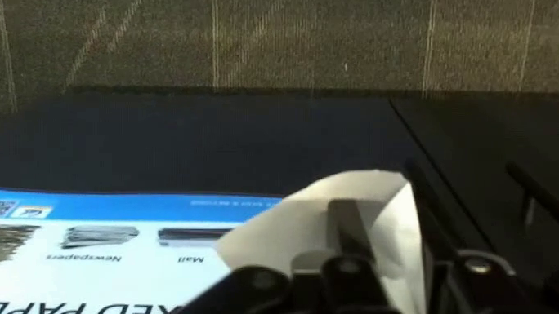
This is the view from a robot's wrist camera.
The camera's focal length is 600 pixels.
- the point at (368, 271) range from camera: 12.7 centimetres
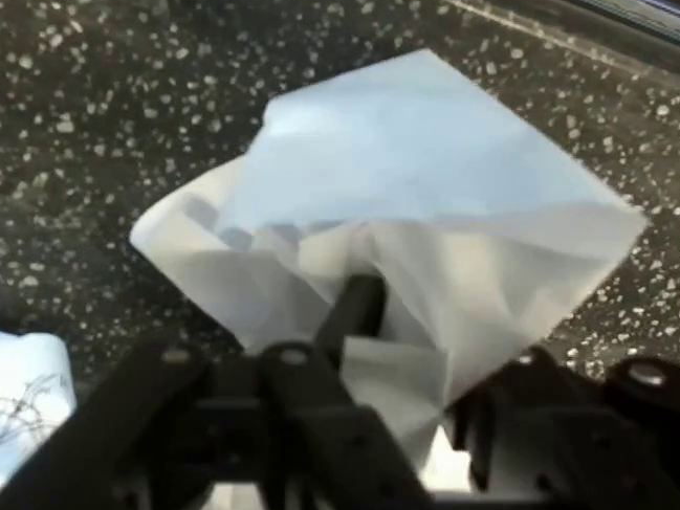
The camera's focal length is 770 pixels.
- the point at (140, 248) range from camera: 17.5 centimetres
